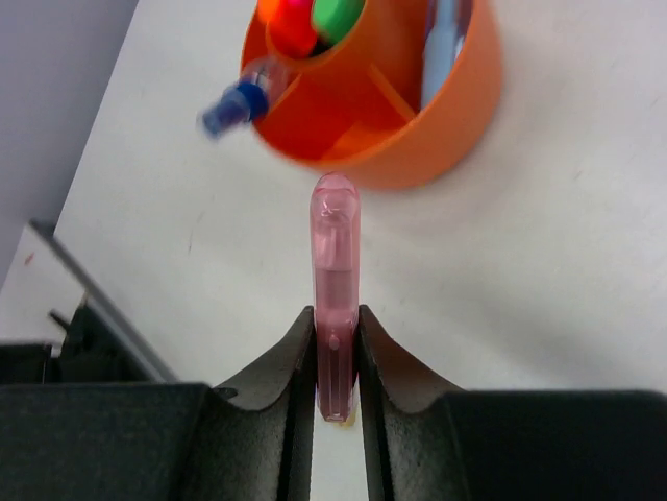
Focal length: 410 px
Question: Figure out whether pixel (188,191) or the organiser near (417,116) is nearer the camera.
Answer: The organiser near (417,116).

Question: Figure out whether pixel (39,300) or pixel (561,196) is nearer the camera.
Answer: Pixel (561,196).

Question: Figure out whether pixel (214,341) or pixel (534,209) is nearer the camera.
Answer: Pixel (534,209).

